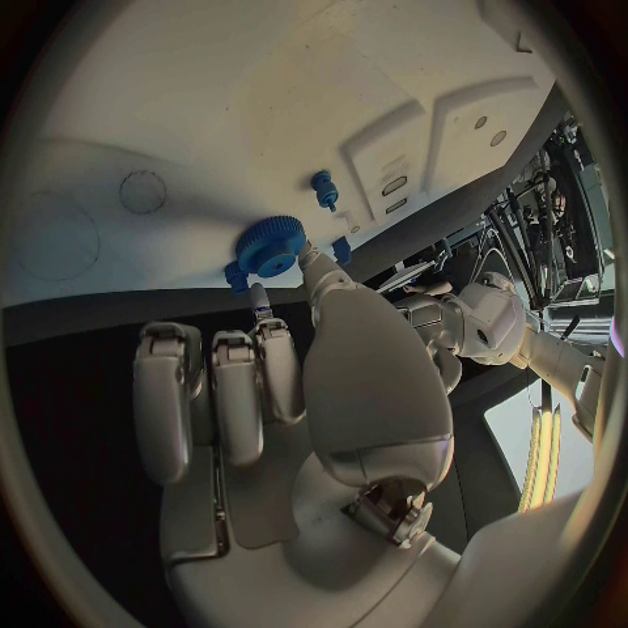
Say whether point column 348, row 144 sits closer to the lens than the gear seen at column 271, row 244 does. yes
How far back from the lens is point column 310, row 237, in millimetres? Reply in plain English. Point column 310, row 237 has a depth from the camera of 170 mm.
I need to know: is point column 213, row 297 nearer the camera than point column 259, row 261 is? no
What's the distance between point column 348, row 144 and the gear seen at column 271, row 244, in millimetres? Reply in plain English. In the real scene, point column 348, row 144 and the gear seen at column 271, row 244 are separated by 77 mm, point to point.
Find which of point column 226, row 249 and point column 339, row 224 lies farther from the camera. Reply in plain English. Of point column 226, row 249 and point column 339, row 224, the more distant from the viewpoint is point column 339, row 224.
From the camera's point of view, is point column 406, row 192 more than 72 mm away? yes
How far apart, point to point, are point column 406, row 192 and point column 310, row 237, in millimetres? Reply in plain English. The distance from point column 406, row 192 to point column 310, row 237 is 100 mm.
